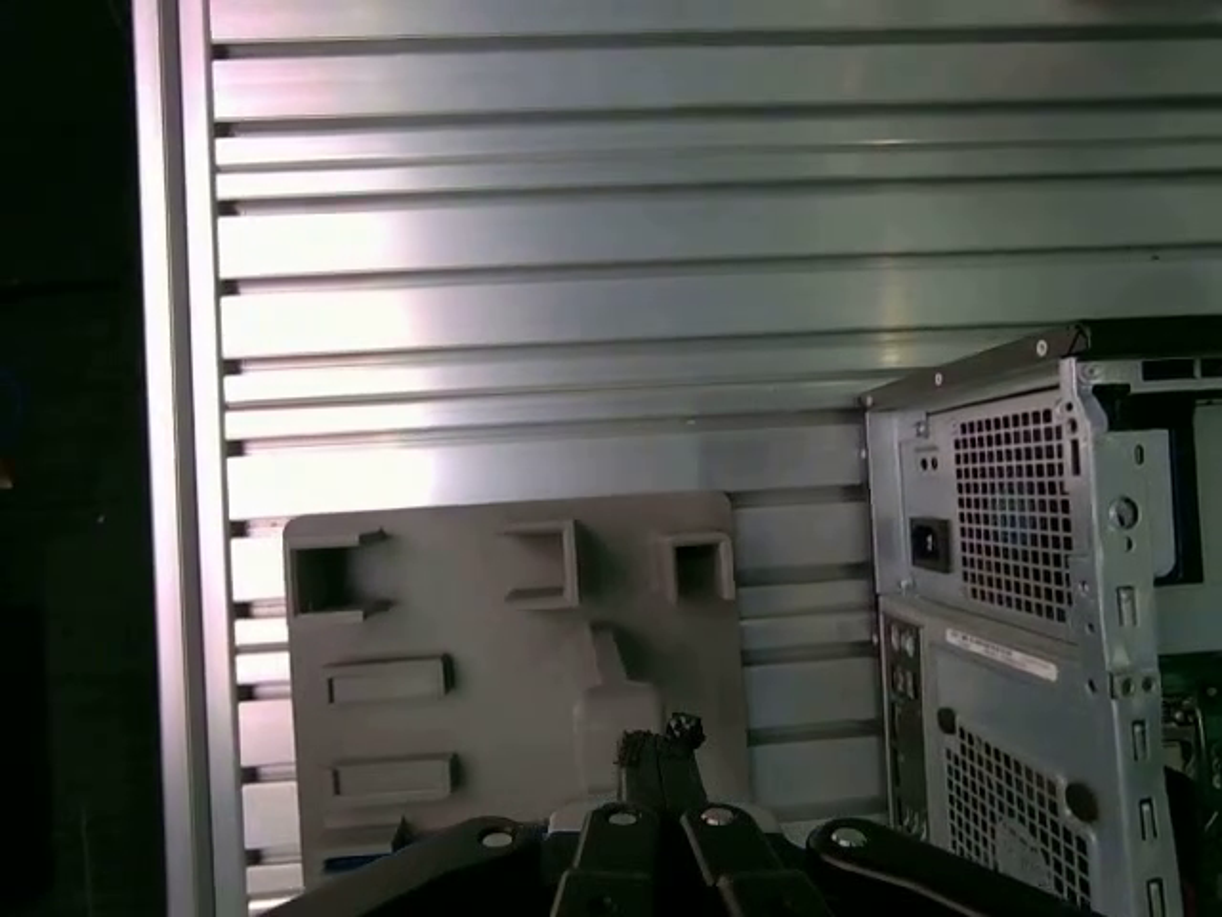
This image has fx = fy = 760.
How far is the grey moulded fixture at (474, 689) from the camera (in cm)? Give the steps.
Physical span ≈ 21.7 cm
Edge pixels: (292, 702), (742, 672)
Apparent span = √((742 − 292)² + (702 − 672)²) = 451 px
Distance = focal length × physical span ÷ apparent span = 760 × 21.7 ÷ 451 = 36.6 cm
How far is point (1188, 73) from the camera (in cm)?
40.0
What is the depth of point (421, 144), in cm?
37.8
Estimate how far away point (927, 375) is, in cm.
30.9
